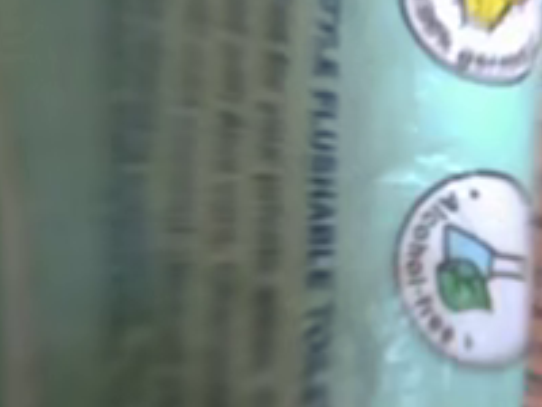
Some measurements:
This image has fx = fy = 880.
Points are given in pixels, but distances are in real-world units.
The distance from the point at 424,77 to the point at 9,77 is 0.031 m.
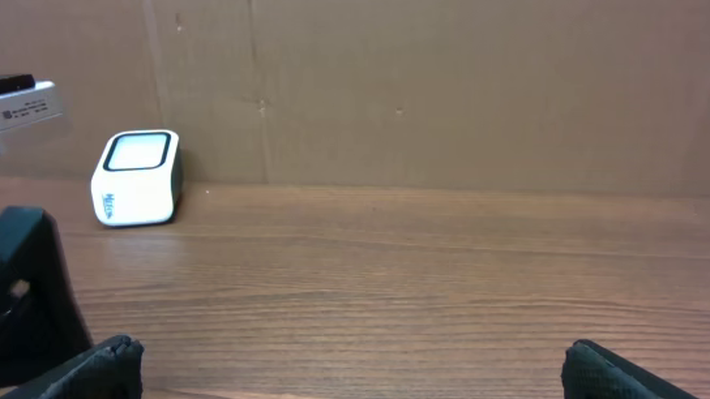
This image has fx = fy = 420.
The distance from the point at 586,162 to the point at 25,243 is 0.638 m.
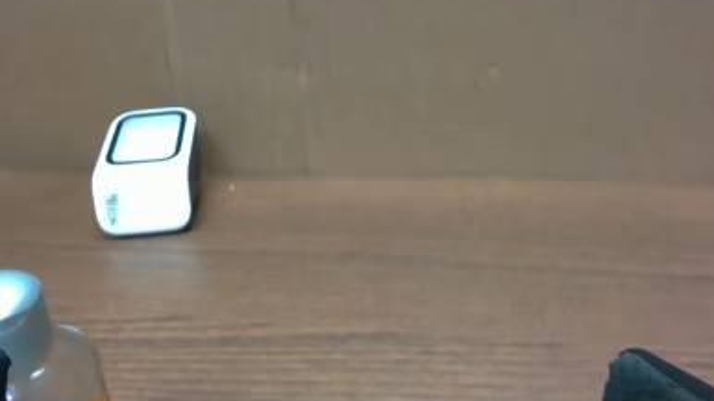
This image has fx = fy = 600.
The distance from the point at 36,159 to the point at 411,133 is 0.472 m.
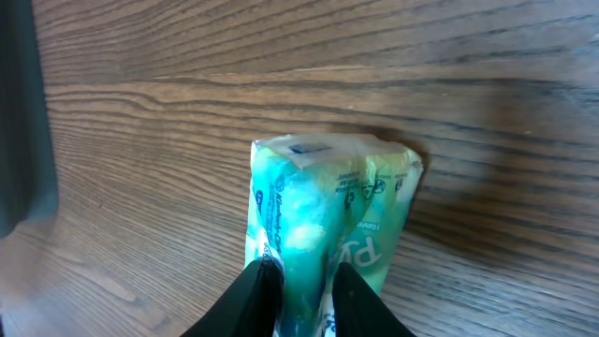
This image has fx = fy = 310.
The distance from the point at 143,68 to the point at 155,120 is 0.033 m.
